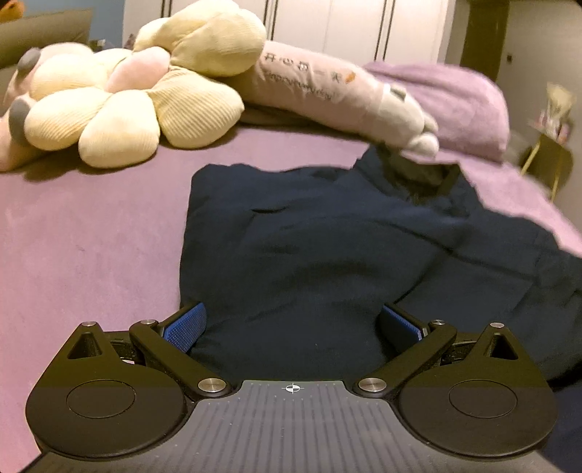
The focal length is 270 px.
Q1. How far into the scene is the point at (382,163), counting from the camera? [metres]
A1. around 0.319m

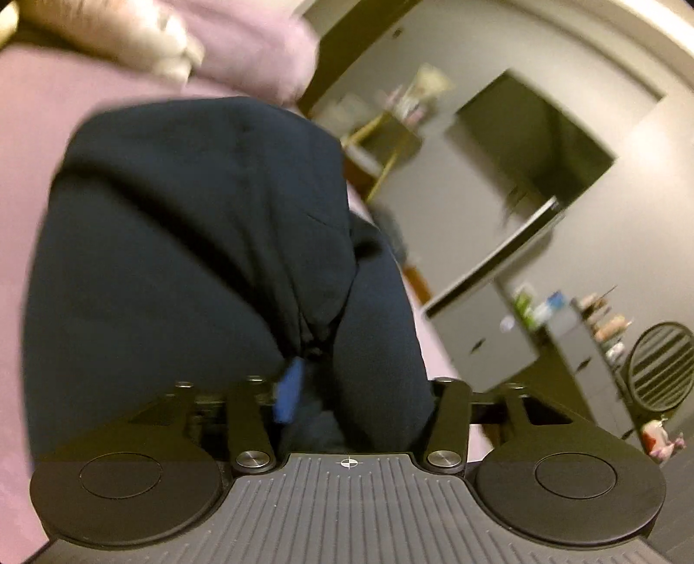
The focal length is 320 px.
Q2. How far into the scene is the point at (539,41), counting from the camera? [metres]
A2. around 1.525m

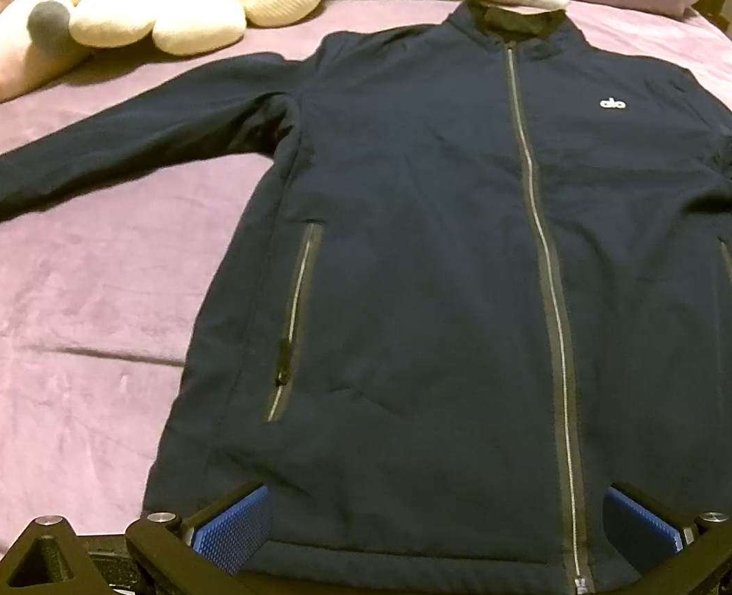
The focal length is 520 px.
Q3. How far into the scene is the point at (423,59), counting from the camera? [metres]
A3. around 0.579m

